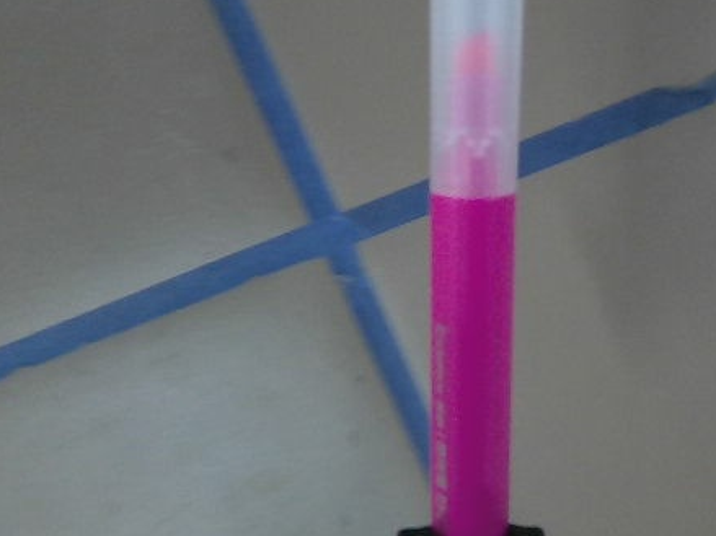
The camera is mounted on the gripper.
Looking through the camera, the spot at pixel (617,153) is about 21.2 centimetres away.
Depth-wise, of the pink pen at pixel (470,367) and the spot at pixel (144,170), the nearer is the pink pen at pixel (470,367).
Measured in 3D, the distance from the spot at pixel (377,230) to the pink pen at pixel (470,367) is 9.9 centimetres.
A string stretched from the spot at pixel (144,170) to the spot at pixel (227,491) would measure 10.8 centimetres.
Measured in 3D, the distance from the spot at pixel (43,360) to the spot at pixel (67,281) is 2.9 centimetres.
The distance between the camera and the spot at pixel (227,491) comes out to 25.5 centimetres.
